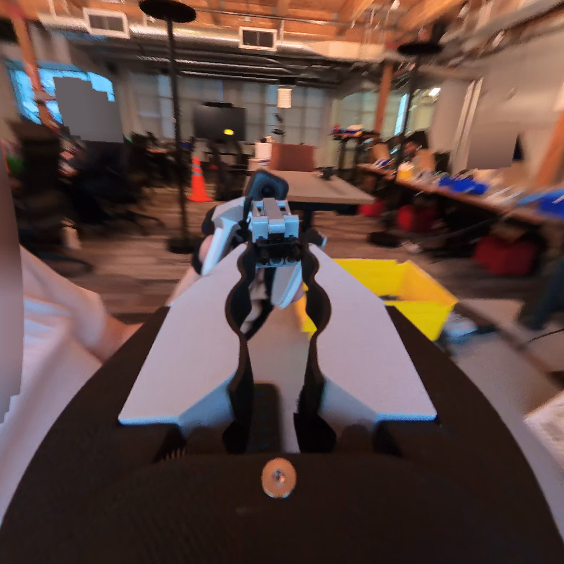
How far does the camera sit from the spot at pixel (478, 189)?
About 2.6 m
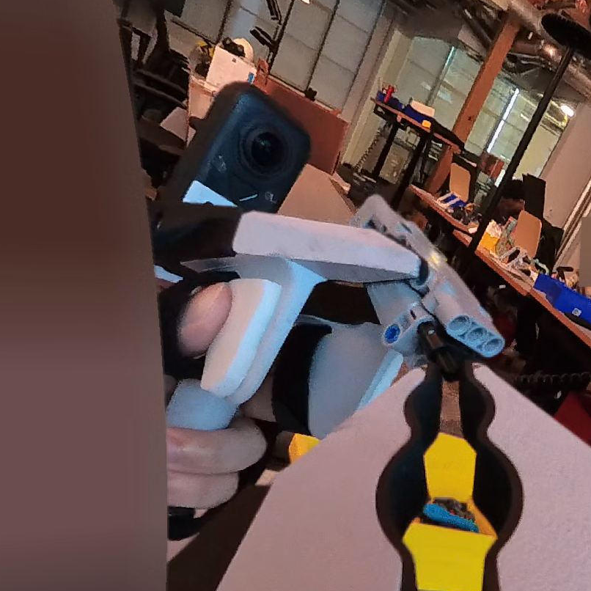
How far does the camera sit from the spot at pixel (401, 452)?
About 0.1 m
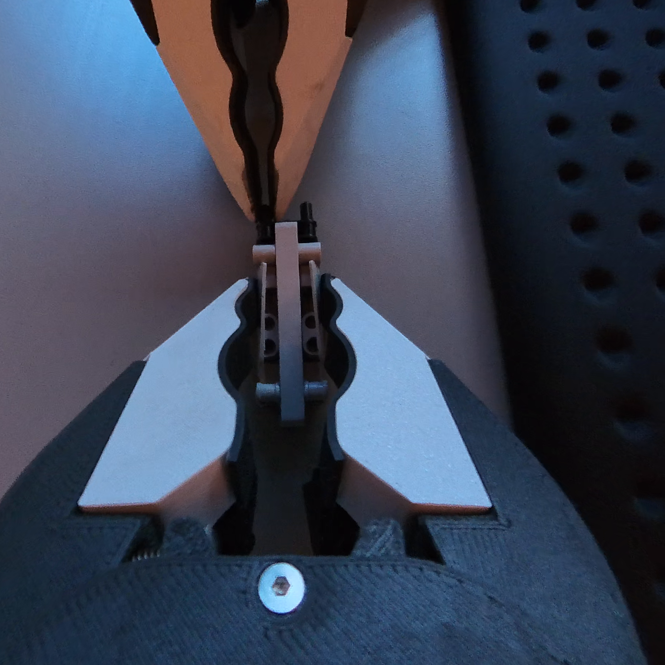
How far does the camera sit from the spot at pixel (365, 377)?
About 0.1 m
